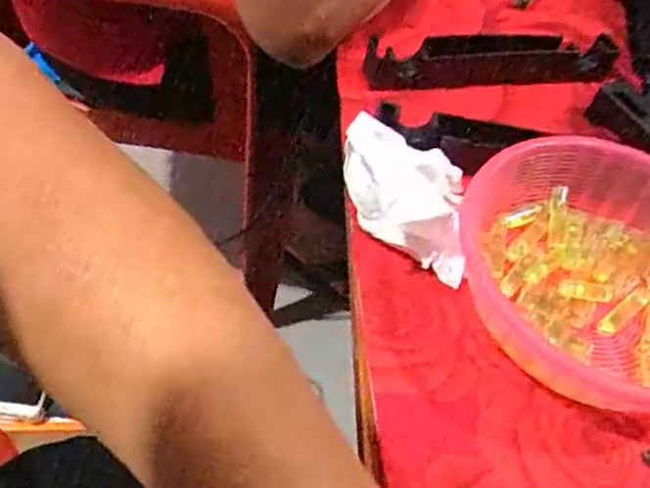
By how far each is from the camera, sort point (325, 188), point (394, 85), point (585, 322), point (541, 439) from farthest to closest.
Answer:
point (325, 188), point (394, 85), point (585, 322), point (541, 439)

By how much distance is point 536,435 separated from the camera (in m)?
0.34

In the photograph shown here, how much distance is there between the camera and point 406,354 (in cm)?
35.4

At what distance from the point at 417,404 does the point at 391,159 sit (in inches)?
5.09

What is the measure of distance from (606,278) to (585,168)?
69 mm

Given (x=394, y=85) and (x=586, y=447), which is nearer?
(x=586, y=447)

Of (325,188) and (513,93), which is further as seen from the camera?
(325,188)

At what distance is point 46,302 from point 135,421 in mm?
42

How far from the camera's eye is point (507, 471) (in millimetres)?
322

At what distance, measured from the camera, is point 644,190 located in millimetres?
413

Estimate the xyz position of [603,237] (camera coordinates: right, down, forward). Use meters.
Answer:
(0.169, -0.004, 0.410)

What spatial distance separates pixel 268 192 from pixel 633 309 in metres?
0.40

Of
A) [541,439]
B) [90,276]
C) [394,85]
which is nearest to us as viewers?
[90,276]

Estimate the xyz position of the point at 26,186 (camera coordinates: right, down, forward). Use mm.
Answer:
(-87, -17, 197)

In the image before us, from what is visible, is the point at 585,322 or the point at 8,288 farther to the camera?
the point at 585,322

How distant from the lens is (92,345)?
18.6 centimetres

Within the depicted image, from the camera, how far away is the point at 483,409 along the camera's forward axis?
337mm

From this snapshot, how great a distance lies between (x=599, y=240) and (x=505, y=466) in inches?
6.25

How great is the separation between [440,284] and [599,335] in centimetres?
9.3

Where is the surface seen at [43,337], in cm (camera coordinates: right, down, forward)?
(-8.0, 2.7, 19.3)

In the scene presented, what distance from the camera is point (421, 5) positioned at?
19.79 inches

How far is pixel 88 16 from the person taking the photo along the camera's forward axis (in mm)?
573

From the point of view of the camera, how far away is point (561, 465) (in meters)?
0.33
